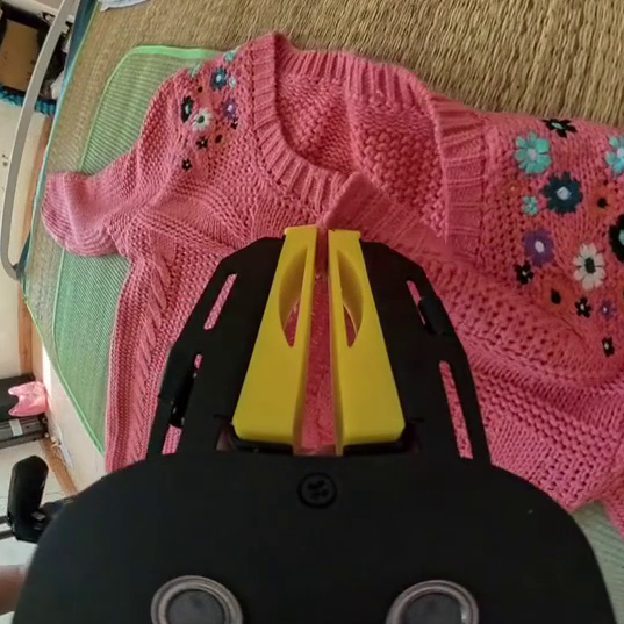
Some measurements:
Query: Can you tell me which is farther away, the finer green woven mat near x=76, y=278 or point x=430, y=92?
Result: Given the finer green woven mat near x=76, y=278 and point x=430, y=92, the farther one from the lens is the finer green woven mat near x=76, y=278.
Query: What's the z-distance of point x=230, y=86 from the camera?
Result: Measured from the camera, point x=230, y=86 is 25.3 cm away.
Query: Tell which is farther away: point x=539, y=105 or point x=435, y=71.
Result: Of point x=539, y=105 and point x=435, y=71, the one farther from the camera is point x=435, y=71.
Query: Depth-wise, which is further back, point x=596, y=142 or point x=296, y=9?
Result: Of point x=596, y=142 and point x=296, y=9, the camera is farther from point x=296, y=9.
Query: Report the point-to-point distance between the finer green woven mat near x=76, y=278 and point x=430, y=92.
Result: The Euclidean distance from the finer green woven mat near x=76, y=278 to point x=430, y=92 measures 65.8 cm.
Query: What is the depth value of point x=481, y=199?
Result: In this image, the depth of point x=481, y=199 is roughly 16.6 cm.
